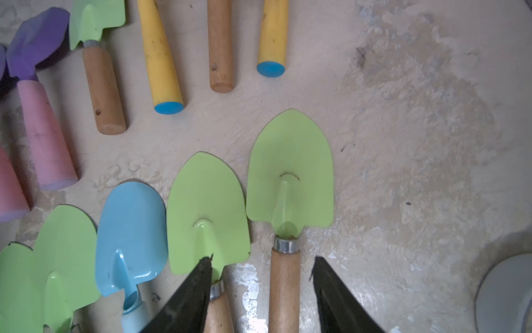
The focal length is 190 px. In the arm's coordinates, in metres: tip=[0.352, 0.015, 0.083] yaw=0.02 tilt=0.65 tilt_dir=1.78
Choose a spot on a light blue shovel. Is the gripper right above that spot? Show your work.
Light blue shovel: pixel (132, 247)
Where the gripper would land: (273, 248)
Gap right in the image: about -0.120 m
Gap up in the image: about -0.005 m
Image right, in the arm's axes = (cos(yaw), sin(yaw)) = (cos(0.02), sin(0.02)) = (1.000, 0.020)
Image up, in the arm's axes = (-sin(yaw), cos(yaw)) = (-0.020, 1.000)
Move = gap right * image right + gap up * image up = -0.120 * (1.000, 0.020) + (-0.005) * (-0.020, 1.000) = (-0.120, -0.007) m
Target = tip + move = (0.352, 0.015) + (-0.120, -0.007) = (0.232, 0.008) m
Distance to move = sqrt((-0.120)^2 + (-0.007)^2) = 0.120 m
Lined up (within 0.02 m)? 0.120 >= 0.02, so no
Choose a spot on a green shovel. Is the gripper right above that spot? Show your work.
Green shovel: pixel (291, 191)
Where the gripper would land: (273, 248)
Gap right in the image: about 0.015 m
Gap up in the image: about 0.040 m
Image right, in the arm's axes = (cos(yaw), sin(yaw)) = (cos(0.02), sin(0.02)) = (1.000, 0.020)
Image up, in the arm's axes = (-sin(yaw), cos(yaw)) = (-0.020, 1.000)
Move = gap right * image right + gap up * image up = 0.015 * (1.000, 0.020) + 0.040 * (-0.020, 1.000) = (0.014, 0.040) m
Target = tip + move = (0.352, 0.015) + (0.014, 0.040) = (0.366, 0.055) m
Distance to move = sqrt(0.014^2 + 0.040^2) = 0.042 m
Lined up (within 0.02 m)? 0.042 >= 0.02, so no
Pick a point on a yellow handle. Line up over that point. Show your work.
Yellow handle: pixel (167, 96)
Where the gripper would land: (273, 248)
Gap right in the image: about -0.094 m
Gap up in the image: about 0.118 m
Image right, in the arm's axes = (cos(yaw), sin(yaw)) = (cos(0.02), sin(0.02)) = (1.000, 0.020)
Image up, in the arm's axes = (-sin(yaw), cos(yaw)) = (-0.020, 1.000)
Move = gap right * image right + gap up * image up = -0.094 * (1.000, 0.020) + 0.118 * (-0.020, 1.000) = (-0.096, 0.116) m
Target = tip + move = (0.352, 0.015) + (-0.096, 0.116) = (0.256, 0.131) m
Distance to move = sqrt((-0.096)^2 + 0.116^2) = 0.151 m
Lined up to begin with (within 0.02 m)? 0.151 >= 0.02, so no
